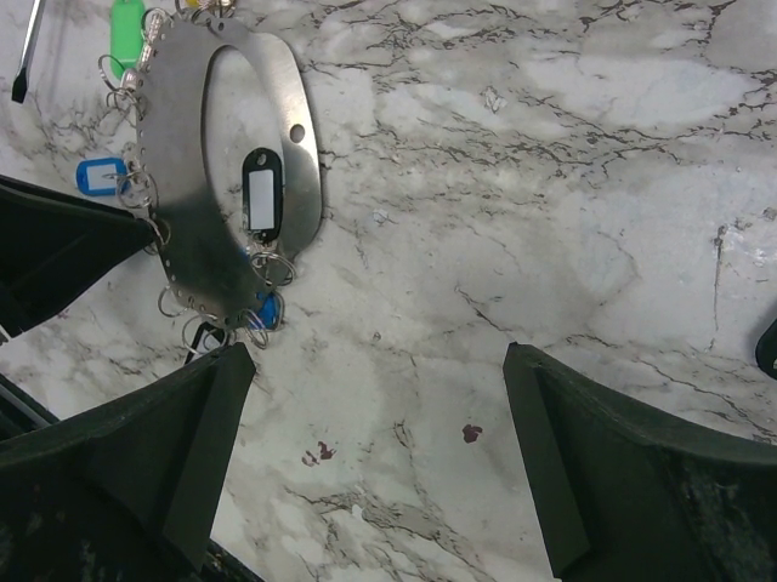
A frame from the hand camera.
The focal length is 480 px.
Query: How far laterally do the gripper fingers have to travel to be aligned with the green tag?
(1) 15.1 centimetres right
(2) 15.1 centimetres left
Result: 2
Query: How far into the scene is the green tag, counting from the camera?
(1) 6.6 centimetres
(2) 10.6 centimetres
(3) 17.2 centimetres
(4) 27.8 centimetres
Result: 4
